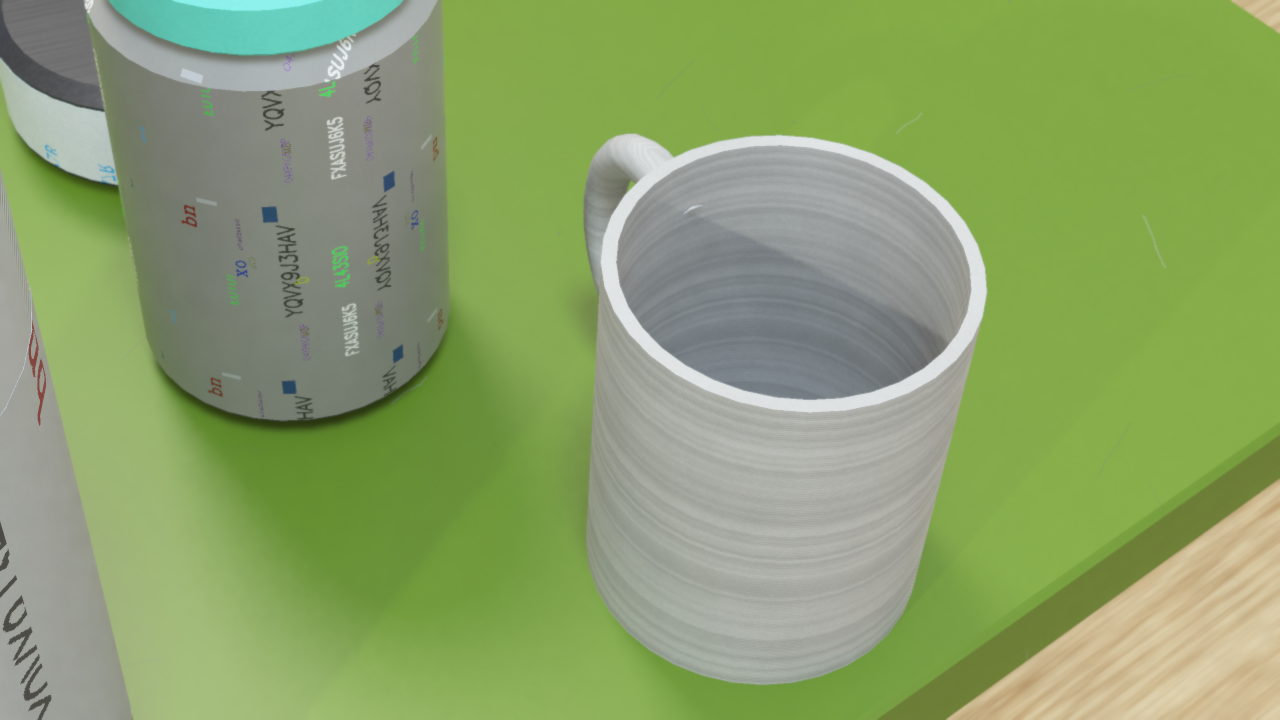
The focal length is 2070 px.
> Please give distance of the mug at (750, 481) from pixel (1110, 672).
~111.0 cm
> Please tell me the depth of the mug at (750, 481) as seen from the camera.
~40.5 cm
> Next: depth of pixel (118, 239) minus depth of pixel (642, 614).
~8.3 cm
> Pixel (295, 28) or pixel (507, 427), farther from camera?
pixel (507, 427)
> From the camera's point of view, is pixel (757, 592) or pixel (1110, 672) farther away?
pixel (1110, 672)
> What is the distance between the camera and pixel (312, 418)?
~49.3 cm
